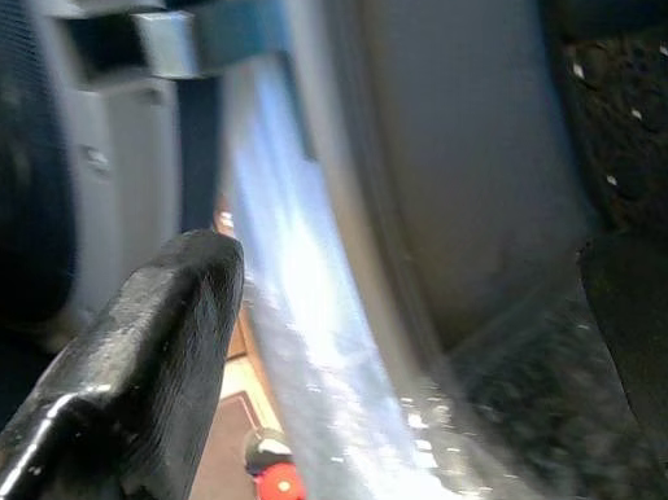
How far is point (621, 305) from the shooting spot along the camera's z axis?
0.303ft

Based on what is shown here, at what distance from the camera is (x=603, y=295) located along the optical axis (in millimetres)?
104

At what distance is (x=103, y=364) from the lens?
0.187ft

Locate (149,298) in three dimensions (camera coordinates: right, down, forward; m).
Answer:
(-0.023, 0.006, 0.065)

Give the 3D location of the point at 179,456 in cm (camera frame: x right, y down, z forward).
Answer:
(-2.0, 2.7, 6.7)

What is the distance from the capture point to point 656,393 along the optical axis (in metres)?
0.073

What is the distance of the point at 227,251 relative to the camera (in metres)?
0.094

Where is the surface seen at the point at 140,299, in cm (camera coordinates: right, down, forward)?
(-2.4, 0.6, 6.5)

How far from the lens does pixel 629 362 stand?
78 mm

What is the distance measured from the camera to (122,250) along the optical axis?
177 mm

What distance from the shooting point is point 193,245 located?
0.083 meters

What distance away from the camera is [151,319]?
0.062 meters
